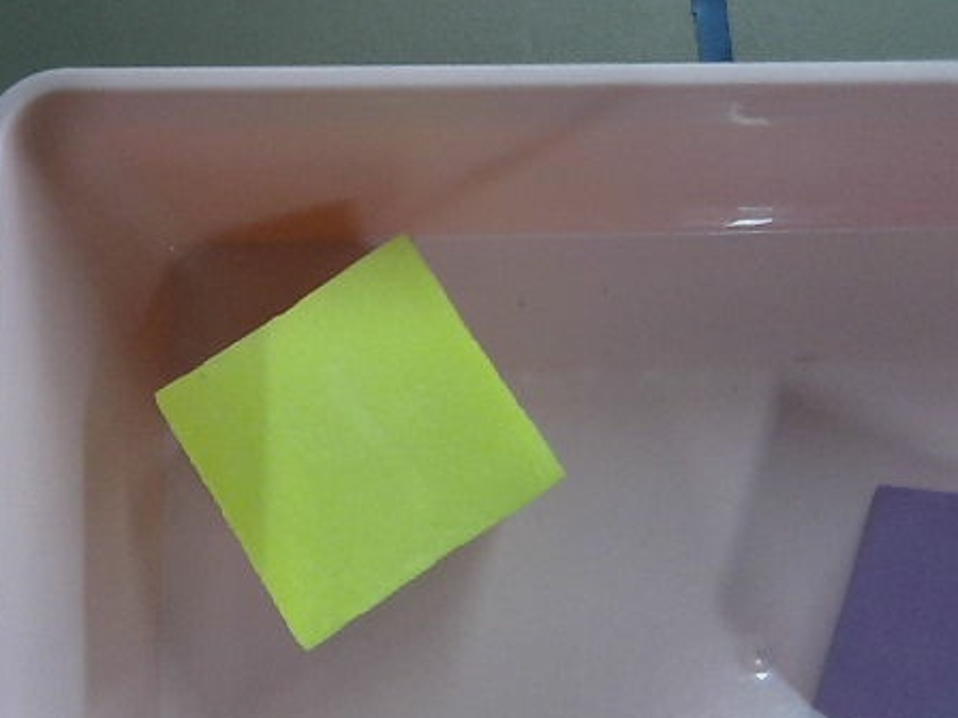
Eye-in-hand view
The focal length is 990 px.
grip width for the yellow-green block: 6.3 cm
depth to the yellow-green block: 20.6 cm
